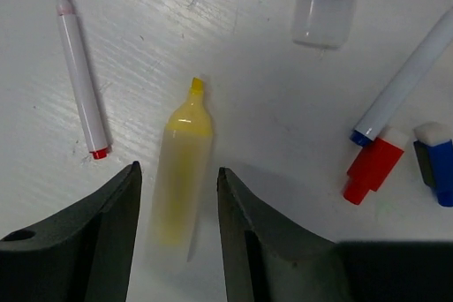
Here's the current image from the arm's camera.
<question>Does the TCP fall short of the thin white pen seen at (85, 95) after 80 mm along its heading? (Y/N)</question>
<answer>N</answer>
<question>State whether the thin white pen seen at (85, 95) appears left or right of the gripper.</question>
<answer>Left</answer>
